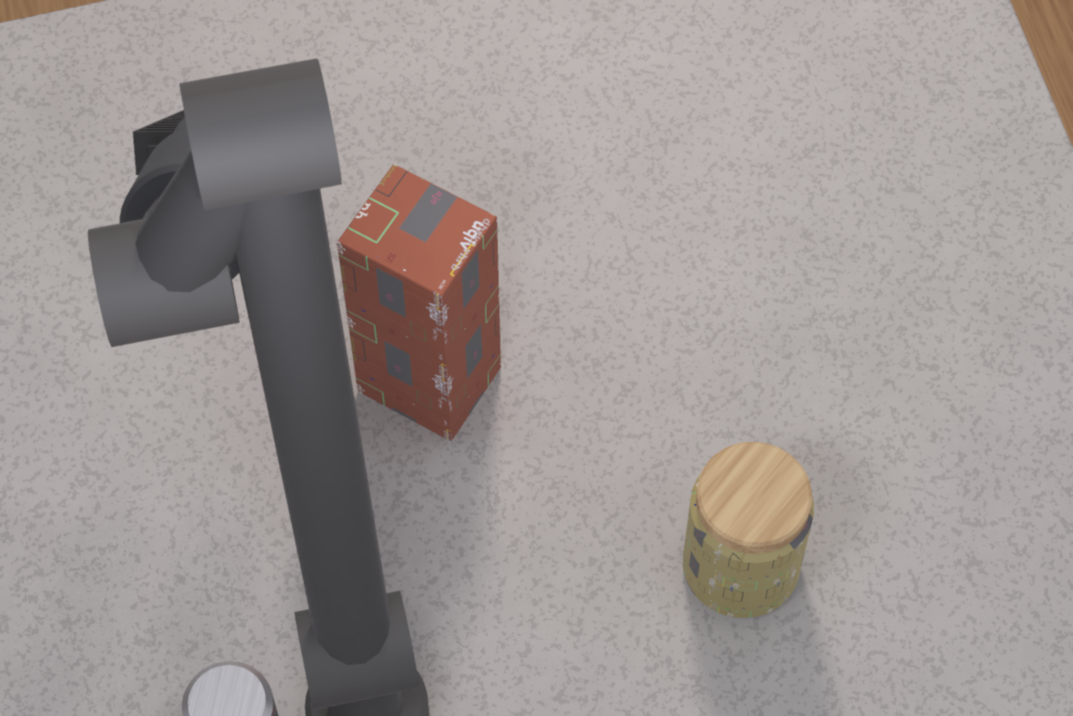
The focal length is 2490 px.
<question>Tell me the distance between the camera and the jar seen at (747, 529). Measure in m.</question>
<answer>about 1.51 m</answer>
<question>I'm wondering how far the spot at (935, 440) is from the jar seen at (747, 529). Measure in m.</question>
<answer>about 0.22 m</answer>
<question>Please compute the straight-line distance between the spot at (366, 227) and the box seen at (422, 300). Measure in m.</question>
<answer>about 0.06 m</answer>
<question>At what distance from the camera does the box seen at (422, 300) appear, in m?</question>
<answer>about 1.51 m</answer>
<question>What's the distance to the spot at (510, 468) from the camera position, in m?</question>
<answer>about 1.66 m</answer>
